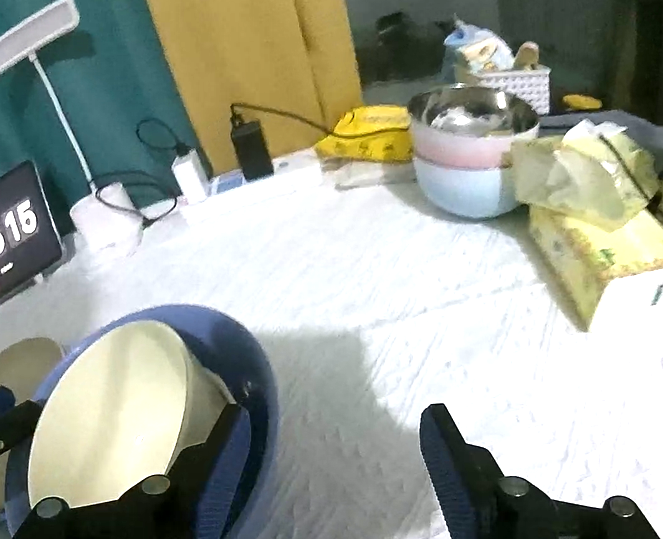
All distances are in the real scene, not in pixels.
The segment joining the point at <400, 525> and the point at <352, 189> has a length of 14 inches.
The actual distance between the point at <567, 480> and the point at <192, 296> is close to 13 inches.
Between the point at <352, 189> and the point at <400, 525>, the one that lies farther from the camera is the point at <352, 189>.
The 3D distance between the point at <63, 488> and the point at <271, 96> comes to 18 inches.
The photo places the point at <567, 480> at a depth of 6 inches.
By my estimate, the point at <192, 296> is 14 inches from the camera.
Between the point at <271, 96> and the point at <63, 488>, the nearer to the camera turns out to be the point at <63, 488>.
